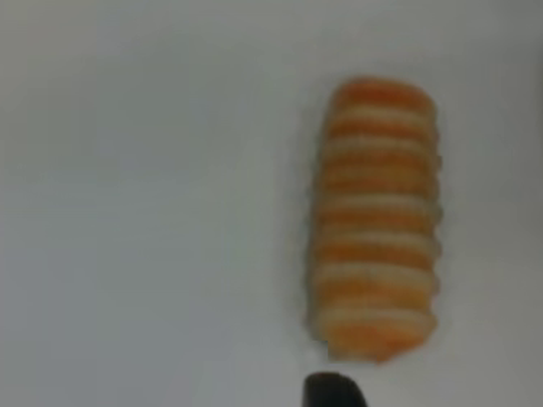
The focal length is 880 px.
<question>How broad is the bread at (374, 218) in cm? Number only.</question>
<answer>6.5</answer>
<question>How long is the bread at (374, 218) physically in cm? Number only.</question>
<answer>14.9</answer>
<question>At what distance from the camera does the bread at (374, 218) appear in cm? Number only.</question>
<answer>43.7</answer>
